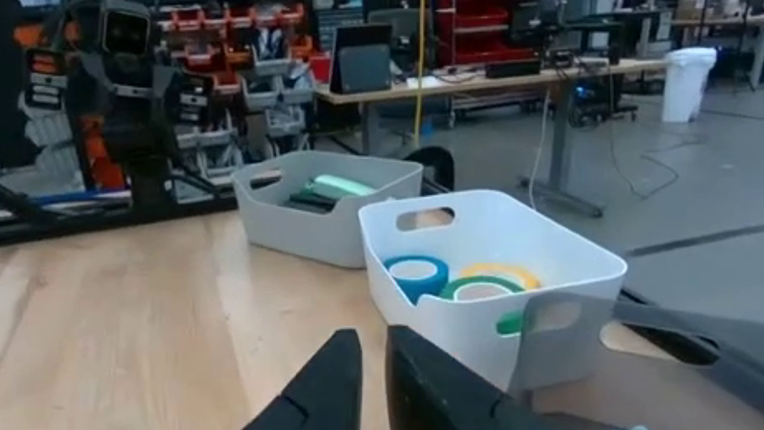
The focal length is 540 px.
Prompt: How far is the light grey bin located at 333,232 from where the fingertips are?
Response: 43.5 centimetres.

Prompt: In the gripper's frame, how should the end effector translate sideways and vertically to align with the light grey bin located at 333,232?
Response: Right: 0.5 centimetres, then down: 11.3 centimetres.

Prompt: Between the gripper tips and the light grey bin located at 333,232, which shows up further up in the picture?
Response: The light grey bin located at 333,232.

